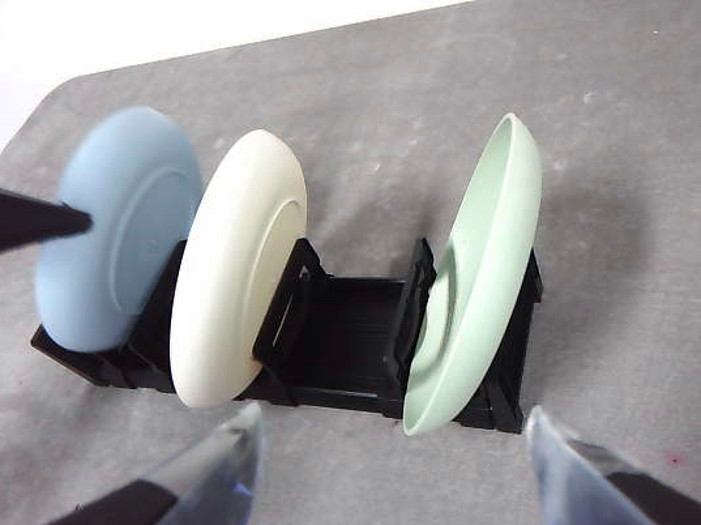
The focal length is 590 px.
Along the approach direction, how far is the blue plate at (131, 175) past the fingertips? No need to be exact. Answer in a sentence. The gripper's remaining advance to be level with the blue plate at (131, 175) is 12 in.
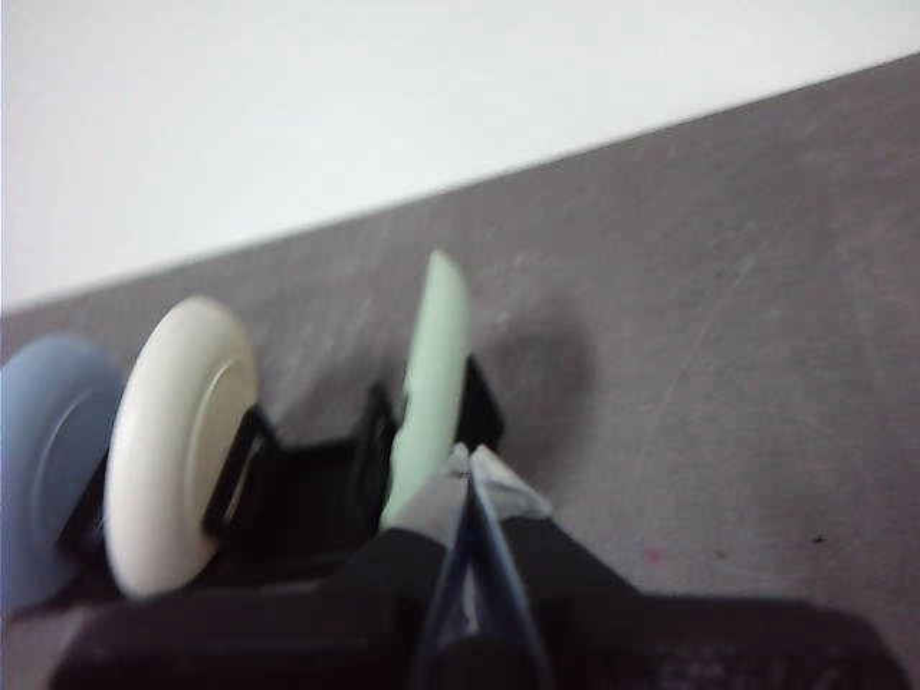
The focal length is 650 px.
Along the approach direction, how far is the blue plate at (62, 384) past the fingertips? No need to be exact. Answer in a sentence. The gripper's remaining advance to be level with the blue plate at (62, 384) is 12 in.
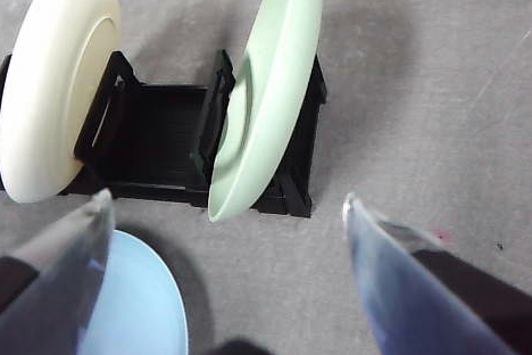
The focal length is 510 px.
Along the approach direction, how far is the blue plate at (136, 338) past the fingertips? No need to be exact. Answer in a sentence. The gripper's remaining advance to be level with the blue plate at (136, 338) is 7 in.
